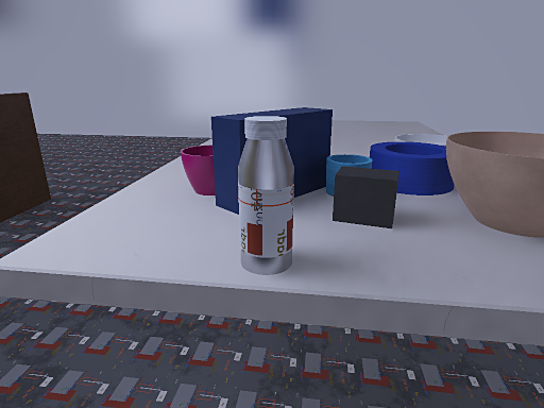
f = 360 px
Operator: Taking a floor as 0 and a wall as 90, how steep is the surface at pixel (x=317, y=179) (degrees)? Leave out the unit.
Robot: 90
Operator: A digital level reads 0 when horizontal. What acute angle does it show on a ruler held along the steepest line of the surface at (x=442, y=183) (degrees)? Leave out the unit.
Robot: 90
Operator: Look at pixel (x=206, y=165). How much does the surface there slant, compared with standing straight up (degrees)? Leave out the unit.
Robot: 7
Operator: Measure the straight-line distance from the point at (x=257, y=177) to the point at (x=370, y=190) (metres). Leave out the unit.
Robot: 0.148
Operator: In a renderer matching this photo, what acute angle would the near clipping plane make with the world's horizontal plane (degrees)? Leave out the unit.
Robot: 70
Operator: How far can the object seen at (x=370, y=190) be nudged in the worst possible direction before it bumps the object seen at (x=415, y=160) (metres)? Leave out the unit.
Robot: 0.086
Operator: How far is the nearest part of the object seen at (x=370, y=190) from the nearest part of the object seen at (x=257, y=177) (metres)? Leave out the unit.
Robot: 0.089
